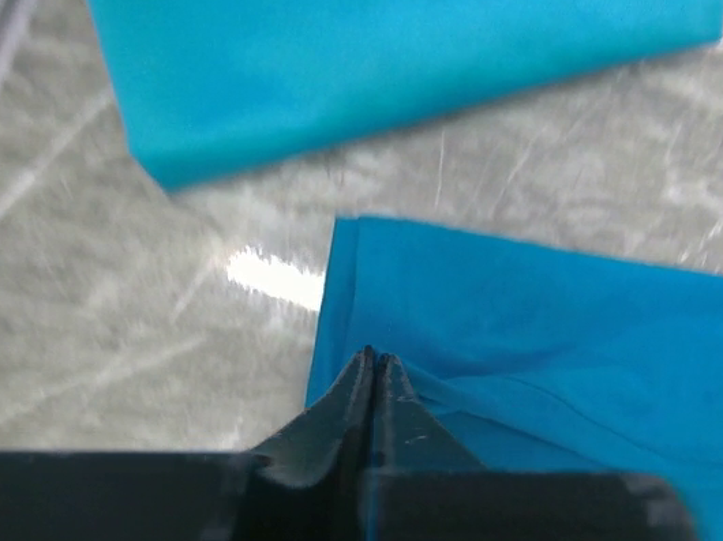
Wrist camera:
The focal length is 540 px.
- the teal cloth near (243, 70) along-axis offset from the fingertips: 10.4 cm.
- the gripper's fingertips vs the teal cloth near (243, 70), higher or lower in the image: Lower.
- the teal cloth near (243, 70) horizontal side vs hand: Left.
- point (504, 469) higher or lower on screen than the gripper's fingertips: Lower.
